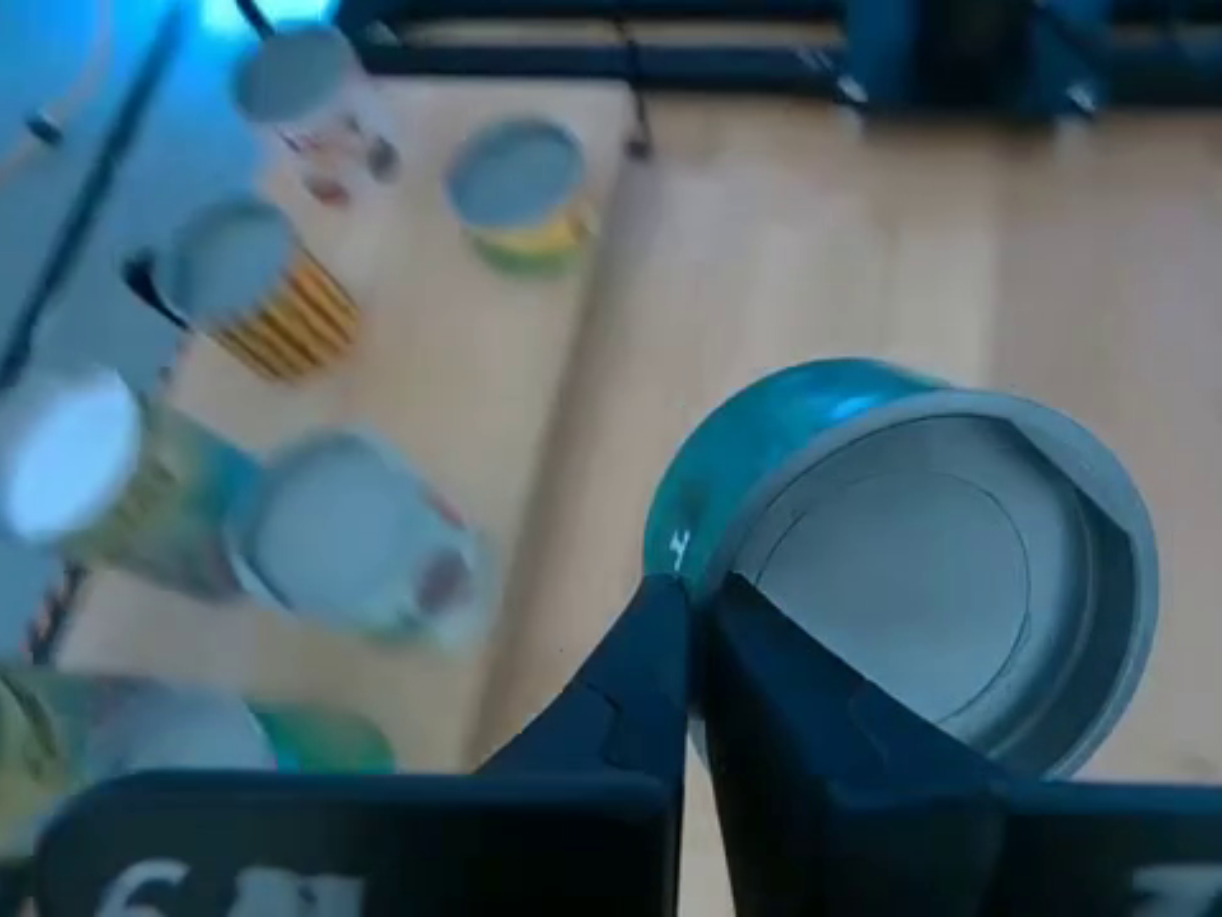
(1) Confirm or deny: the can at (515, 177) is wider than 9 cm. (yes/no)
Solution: No.
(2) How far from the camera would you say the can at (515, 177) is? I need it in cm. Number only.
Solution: 36.4
